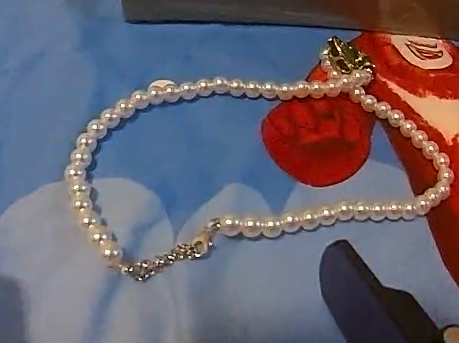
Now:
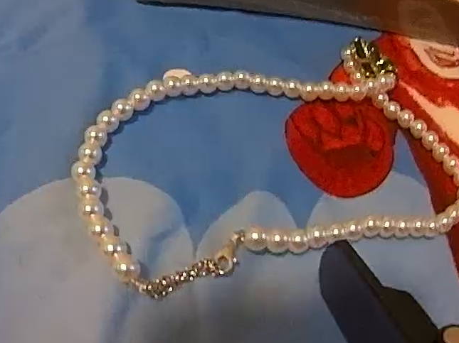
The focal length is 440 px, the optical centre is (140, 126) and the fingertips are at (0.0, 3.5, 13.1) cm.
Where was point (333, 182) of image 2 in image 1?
[307, 172]
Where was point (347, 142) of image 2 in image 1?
[323, 135]
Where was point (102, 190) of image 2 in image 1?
[92, 189]
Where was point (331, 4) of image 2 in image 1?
[310, 9]
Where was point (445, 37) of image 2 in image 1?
[427, 30]
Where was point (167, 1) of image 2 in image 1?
[153, 19]
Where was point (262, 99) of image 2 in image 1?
[241, 101]
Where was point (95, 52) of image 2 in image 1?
[87, 70]
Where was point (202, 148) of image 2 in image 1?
[182, 148]
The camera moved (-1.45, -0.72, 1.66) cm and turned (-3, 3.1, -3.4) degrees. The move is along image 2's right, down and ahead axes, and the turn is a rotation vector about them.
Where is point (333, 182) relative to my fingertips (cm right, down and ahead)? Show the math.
Same point in image 1: (307, 172)
Lens distortion: too large to triangulate
Depth ≈ 14.6 cm
Right of the camera ≈ 6.9 cm
Down from the camera ≈ 2.0 cm
From the fingertips = (right, down, depth) - fingertips = (6.9, 2.0, 14.6) - (0.0, 3.5, 13.1) = (6.9, -1.5, 1.5) cm
Is that point where the fingertips would close? no
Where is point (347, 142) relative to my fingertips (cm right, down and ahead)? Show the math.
Same point in image 1: (323, 135)
Lens distortion: too large to triangulate
Depth ≈ 15.8 cm
Right of the camera ≈ 8.1 cm
Down from the camera ≈ 0.6 cm
From the fingertips = (right, down, depth) - fingertips = (8.1, 0.6, 15.8) - (0.0, 3.5, 13.1) = (8.1, -2.9, 2.7) cm
Is that point where the fingertips would close? no
